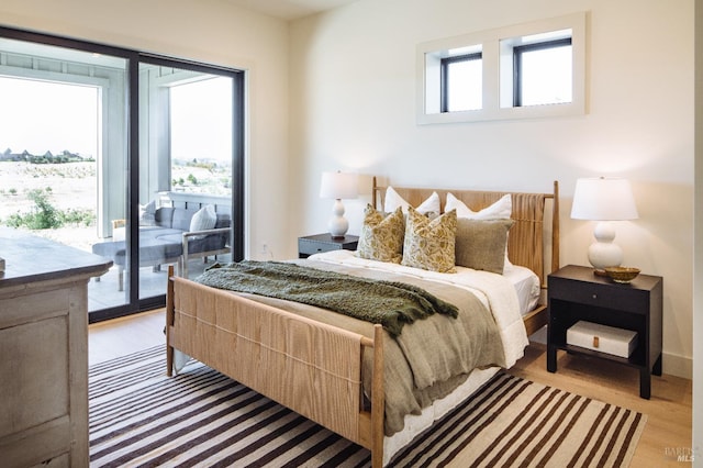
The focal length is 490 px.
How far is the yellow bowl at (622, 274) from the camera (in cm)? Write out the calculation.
Opposite edges: (604, 273), (640, 273)
Actual size ≈ 21.7 cm
Size in pixels = 640 - 604 = 36 px
Distance from the camera = focal length * actual size / size in pixels = 490 * 21.7 / 36 = 295.4 cm
